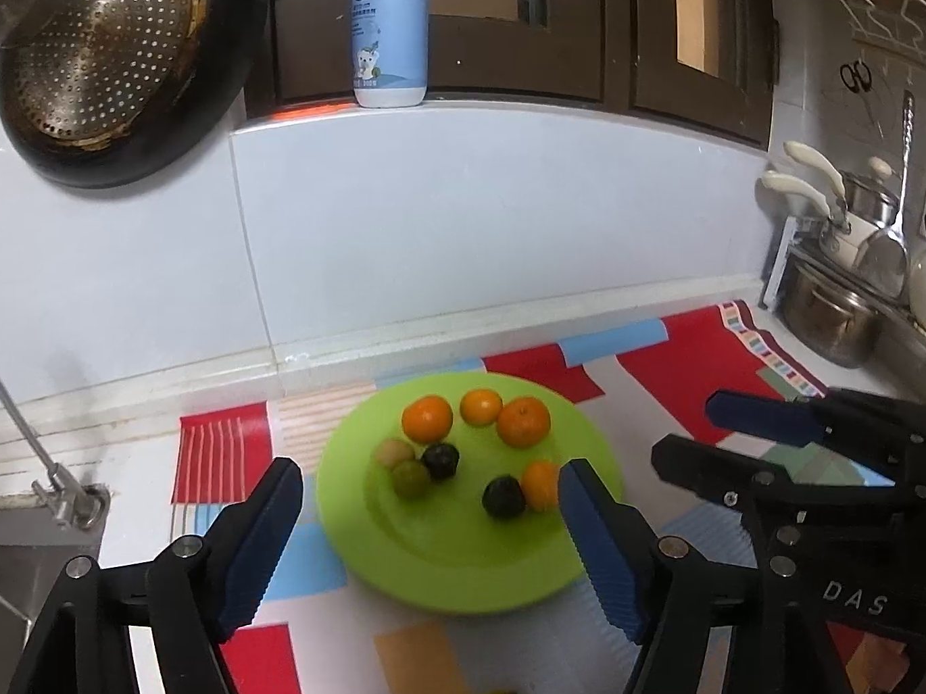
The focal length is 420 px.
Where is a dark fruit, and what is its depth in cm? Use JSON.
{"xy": [503, 499], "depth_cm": 25.1}
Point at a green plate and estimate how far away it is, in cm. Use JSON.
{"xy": [436, 553], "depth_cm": 24.4}
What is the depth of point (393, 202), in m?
0.307
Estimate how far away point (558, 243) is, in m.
0.374
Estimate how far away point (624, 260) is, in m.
0.410
